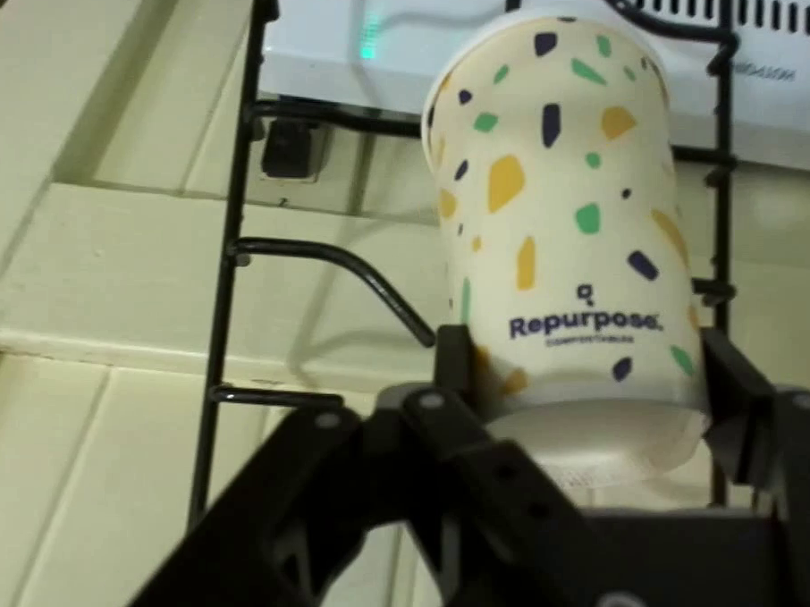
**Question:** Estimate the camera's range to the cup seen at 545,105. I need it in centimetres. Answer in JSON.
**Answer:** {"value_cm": 16.9}

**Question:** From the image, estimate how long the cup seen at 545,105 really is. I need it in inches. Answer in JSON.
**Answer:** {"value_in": 5.2}

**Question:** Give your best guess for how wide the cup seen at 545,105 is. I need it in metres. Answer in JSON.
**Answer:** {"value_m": 0.059}

